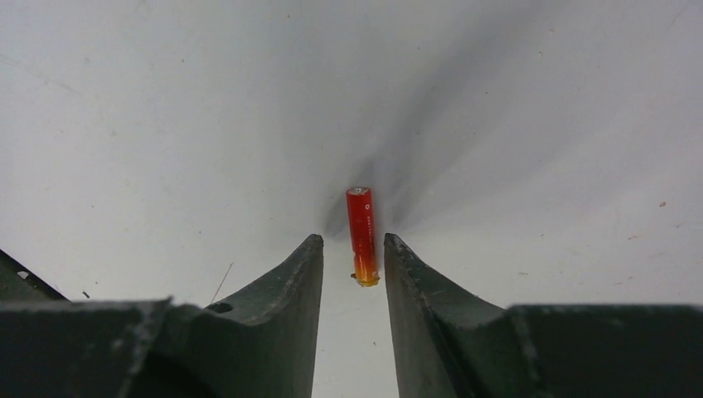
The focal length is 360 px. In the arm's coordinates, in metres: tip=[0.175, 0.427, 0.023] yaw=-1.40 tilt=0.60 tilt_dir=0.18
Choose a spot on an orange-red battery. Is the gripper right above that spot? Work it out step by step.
Orange-red battery: at (360, 202)
Where the gripper would land: (353, 240)
Offset right in the image ≈ 0.003 m
Offset up in the image ≈ 0.017 m
Image right, in the arm's axes = (cos(yaw), sin(yaw)) = (cos(-1.40), sin(-1.40)) = (0.170, -0.985)
Image up, in the arm's axes = (-sin(yaw), cos(yaw)) = (0.985, 0.170)
Move = offset right × image right + offset up × image up = 0.003 × (0.170, -0.985) + 0.017 × (0.985, 0.170) = (0.017, 0.000) m
New position = tip + move = (0.175, 0.427) + (0.017, 0.000) = (0.192, 0.427) m
Distance to move = √(0.017² + 0.000²) = 0.017 m
Lined up (within 0.02 m)? 0.017 < 0.02, so yes
